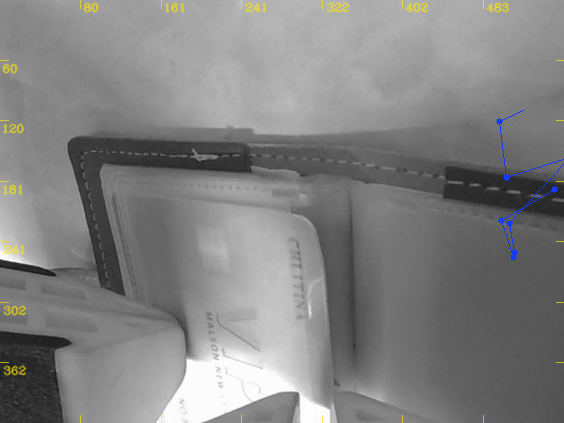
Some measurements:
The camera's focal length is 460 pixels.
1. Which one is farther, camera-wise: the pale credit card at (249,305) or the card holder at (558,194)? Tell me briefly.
Looks like the pale credit card.
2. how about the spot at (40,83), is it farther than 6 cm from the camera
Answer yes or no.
Yes
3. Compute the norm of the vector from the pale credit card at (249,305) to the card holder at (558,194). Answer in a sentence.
I'd say 6.5 cm.
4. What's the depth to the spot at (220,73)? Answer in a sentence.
The camera is 10.0 cm from the spot at (220,73).
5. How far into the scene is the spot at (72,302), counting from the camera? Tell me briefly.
Roughly 10.6 cm from the viewpoint.
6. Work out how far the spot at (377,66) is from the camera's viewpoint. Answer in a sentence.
It's about 8.2 cm away.
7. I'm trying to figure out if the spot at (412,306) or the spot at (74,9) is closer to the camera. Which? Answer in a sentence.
The spot at (412,306) is nearer.
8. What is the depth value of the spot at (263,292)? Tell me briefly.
9.9 cm from the camera.
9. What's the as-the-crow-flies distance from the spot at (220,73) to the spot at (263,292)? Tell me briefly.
Roughly 4.7 cm.
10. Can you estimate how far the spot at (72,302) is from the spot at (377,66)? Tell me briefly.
Somewhere around 8.3 cm.
